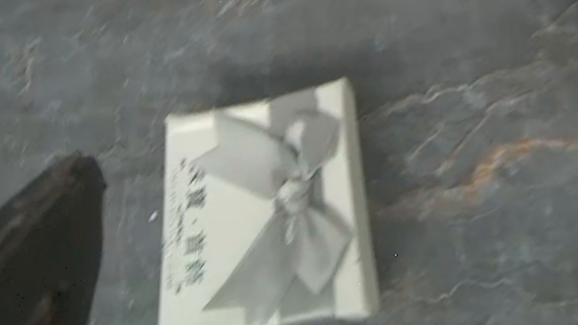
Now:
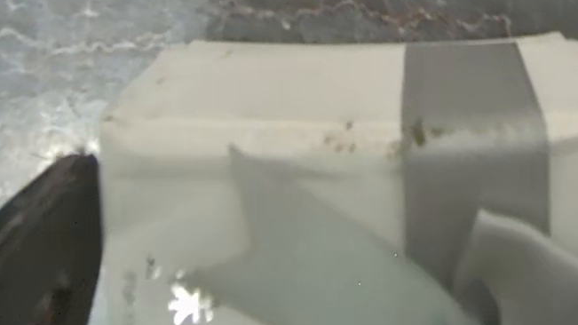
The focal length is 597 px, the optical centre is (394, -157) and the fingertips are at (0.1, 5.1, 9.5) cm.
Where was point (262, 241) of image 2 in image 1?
[222, 142]
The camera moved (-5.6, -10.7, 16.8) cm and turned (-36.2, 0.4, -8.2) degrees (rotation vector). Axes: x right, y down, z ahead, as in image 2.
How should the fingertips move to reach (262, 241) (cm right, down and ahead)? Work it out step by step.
Match in image 1: (222, 142)
Lens distortion: small
With the camera's turn undone = (222, 142) rotated by (36.2, -0.4, 8.2) degrees = (221, -282)
Disparity in y = -282 − 241 = -523 px
Pixels from centre = -282 − (-157) = -125 px
Depth = (focal length × move down − pixels from centre × move ahead) / disparity = (597 × (-10.7) − (-125) × 16.8) / (-523) = (-6387.9 − (-2100)) / (-523) = -4287.9 / (-523) = 8.2 cm
Right of the camera ≈ -1.8 cm
Down from the camera ≈ 5.1 cm
From the fingertips = (right, down, depth) − fingertips = (-1.8, 5.1, 8.2) − (0.1, 5.1, 9.5) = (-1.9, 0.0, -1.3) cm
Would closing now pinch that exact spot? yes
